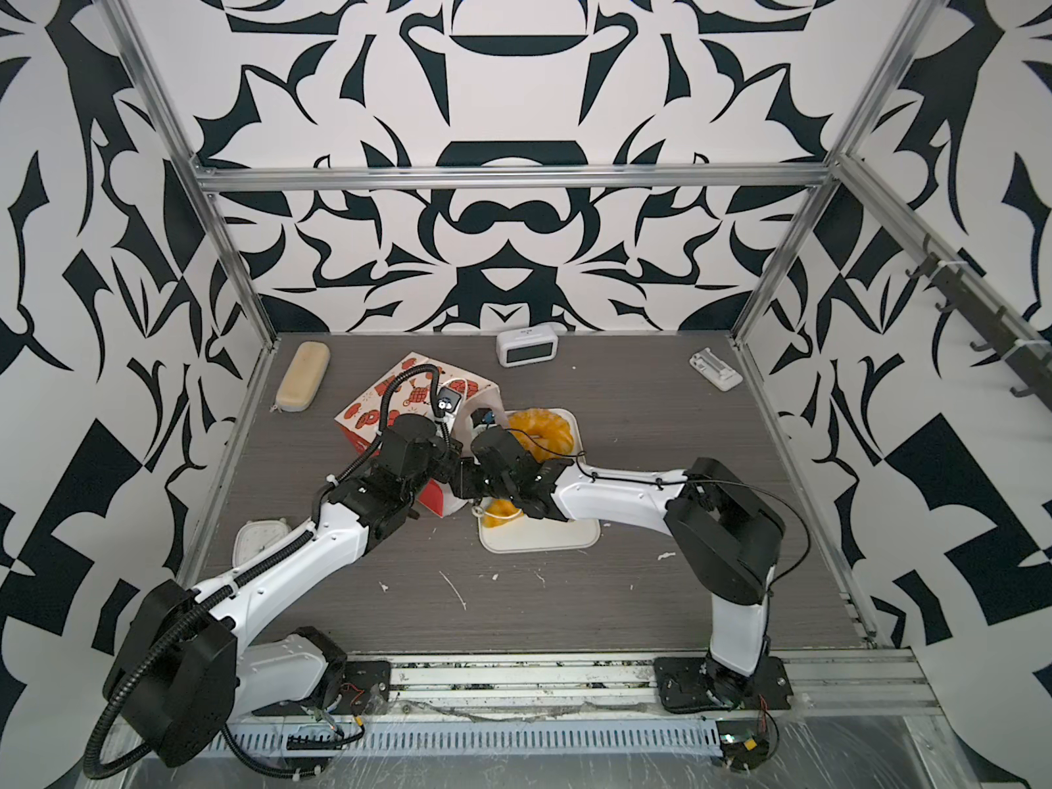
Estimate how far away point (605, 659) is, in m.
0.781
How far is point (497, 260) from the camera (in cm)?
111.1
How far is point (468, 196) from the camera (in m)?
1.002
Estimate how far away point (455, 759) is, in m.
0.696
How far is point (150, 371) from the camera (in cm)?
85.5
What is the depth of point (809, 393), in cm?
101.1
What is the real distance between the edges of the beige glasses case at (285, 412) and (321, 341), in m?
0.190
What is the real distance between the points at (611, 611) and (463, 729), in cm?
29.3
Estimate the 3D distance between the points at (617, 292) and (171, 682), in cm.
107.4
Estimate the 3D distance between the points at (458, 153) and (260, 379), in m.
0.701
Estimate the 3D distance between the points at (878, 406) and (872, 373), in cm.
5.7
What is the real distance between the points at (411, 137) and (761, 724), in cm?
110.4
